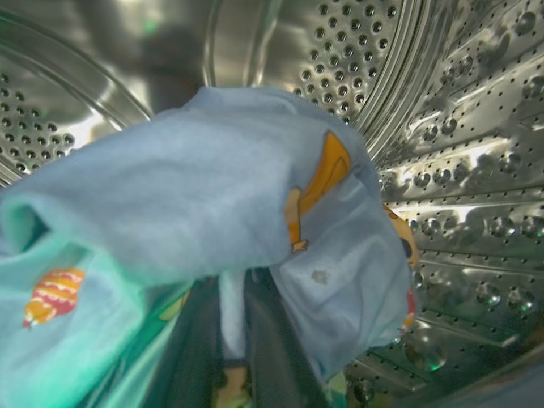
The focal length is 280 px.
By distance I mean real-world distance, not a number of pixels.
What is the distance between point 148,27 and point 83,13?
45mm

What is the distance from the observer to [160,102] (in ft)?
0.71

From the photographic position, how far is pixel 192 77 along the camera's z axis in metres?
0.21

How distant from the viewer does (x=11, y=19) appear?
156 millimetres

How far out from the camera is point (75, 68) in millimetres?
186

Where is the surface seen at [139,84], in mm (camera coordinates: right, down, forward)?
(-105, -94, 205)

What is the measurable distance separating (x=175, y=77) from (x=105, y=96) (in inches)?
2.26

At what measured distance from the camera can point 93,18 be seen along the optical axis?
0.577 feet

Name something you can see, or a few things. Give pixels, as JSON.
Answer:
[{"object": "steel drum", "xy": [492, 113]}, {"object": "clothes", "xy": [197, 192]}]

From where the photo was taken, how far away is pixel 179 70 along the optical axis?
0.682ft

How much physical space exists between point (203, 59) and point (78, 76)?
0.10 meters

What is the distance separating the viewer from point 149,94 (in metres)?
0.21

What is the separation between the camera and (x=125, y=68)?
197mm

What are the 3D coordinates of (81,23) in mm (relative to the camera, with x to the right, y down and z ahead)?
(-134, -128, 174)

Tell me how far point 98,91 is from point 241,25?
12.2cm
